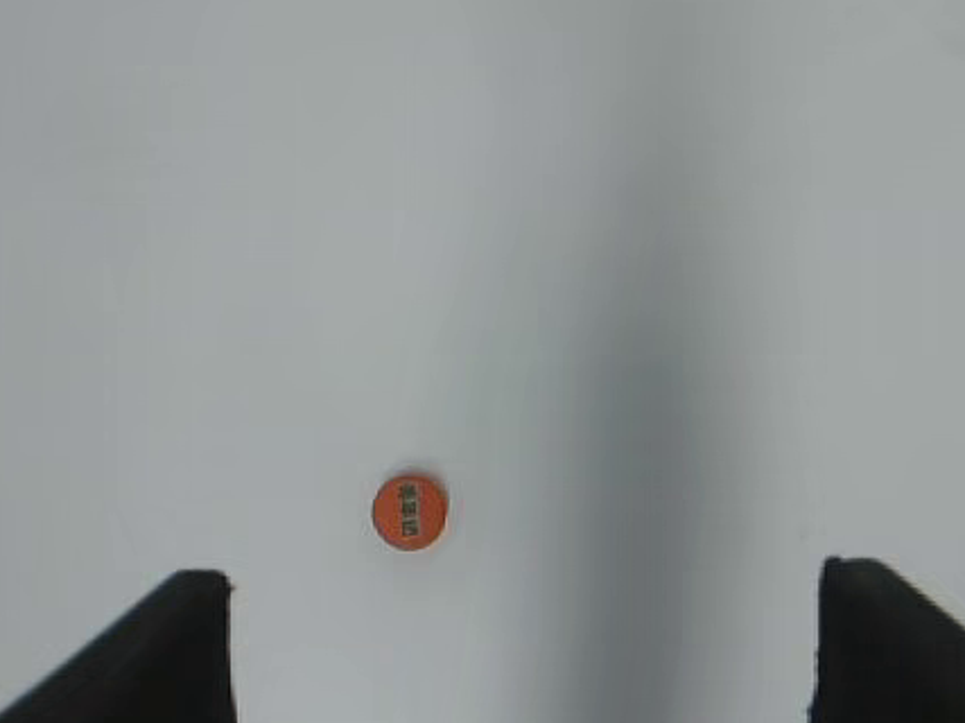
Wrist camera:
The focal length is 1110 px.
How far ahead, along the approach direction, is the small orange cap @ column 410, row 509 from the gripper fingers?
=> 27.7 cm.
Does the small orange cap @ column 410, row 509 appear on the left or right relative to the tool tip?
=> Left.
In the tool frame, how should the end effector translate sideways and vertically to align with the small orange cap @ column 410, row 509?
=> Left 4.2 cm, down 13.5 cm.
